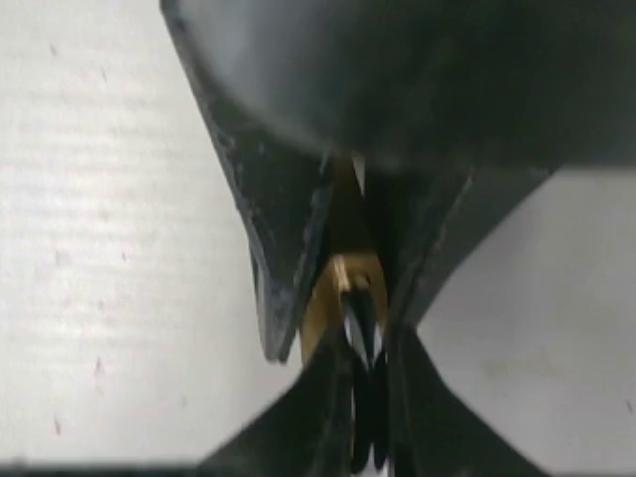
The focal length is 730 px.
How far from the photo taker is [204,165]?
7.47 inches

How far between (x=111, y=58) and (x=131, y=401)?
91 millimetres

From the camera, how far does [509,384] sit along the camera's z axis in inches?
7.59

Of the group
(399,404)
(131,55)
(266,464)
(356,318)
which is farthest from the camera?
(131,55)

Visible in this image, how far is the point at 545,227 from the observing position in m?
0.185

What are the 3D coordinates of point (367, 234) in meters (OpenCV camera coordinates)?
(0.010, -0.001, 0.139)

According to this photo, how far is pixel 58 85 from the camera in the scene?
190 millimetres

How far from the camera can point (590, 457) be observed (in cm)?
19.4

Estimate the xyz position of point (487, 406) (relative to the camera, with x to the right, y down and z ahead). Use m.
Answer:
(0.046, 0.046, 0.194)

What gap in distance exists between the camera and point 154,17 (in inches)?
7.28

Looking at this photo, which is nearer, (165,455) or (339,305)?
(339,305)

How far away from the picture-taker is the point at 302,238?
119 mm

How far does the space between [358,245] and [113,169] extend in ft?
0.273

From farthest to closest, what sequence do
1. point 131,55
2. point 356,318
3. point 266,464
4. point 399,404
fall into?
point 131,55 → point 356,318 → point 399,404 → point 266,464

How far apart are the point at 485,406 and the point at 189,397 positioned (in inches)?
3.16

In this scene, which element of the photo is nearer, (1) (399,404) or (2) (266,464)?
(2) (266,464)

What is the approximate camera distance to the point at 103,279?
197mm

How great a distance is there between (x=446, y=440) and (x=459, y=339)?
0.368 ft

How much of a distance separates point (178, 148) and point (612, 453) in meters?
0.142

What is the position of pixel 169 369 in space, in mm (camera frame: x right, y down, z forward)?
(-40, 35, 200)

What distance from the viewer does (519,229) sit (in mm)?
186

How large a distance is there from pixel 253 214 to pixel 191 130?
0.272ft

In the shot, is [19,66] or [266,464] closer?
[266,464]
